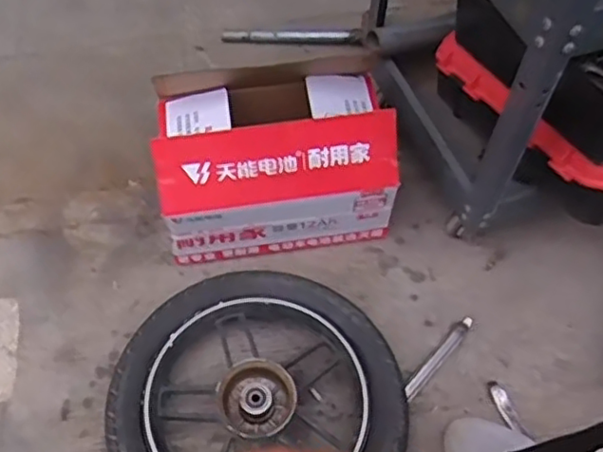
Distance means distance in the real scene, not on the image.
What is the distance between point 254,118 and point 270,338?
319 millimetres

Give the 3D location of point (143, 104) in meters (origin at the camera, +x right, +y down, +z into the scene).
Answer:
(-0.267, -0.205, 1.081)

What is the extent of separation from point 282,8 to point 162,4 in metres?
0.234

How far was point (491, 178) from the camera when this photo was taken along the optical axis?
2.660 feet

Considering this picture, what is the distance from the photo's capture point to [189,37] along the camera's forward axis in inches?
47.09

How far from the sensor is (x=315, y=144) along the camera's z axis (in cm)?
81.5

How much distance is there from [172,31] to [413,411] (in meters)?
0.807

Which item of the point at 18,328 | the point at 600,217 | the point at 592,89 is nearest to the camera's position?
the point at 592,89

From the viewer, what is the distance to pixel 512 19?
0.648m

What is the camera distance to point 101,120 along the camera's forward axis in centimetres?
106.1

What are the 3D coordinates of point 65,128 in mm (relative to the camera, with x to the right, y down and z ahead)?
(-396, -164, 1065)

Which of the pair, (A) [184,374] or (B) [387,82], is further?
(B) [387,82]

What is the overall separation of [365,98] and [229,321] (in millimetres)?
364

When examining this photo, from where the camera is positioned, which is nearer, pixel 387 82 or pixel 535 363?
pixel 535 363

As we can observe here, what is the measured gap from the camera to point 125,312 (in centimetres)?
89.9

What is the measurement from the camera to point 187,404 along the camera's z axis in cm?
81.4

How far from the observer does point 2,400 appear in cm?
82.8

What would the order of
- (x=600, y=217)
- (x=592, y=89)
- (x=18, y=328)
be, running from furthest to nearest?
1. (x=18, y=328)
2. (x=600, y=217)
3. (x=592, y=89)

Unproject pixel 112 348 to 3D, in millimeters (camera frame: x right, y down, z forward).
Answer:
(-258, 167, 870)

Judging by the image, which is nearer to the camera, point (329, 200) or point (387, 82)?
point (329, 200)

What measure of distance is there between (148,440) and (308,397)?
210 mm

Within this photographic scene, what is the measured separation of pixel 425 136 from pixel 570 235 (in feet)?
0.825

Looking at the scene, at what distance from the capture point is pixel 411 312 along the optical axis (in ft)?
2.963
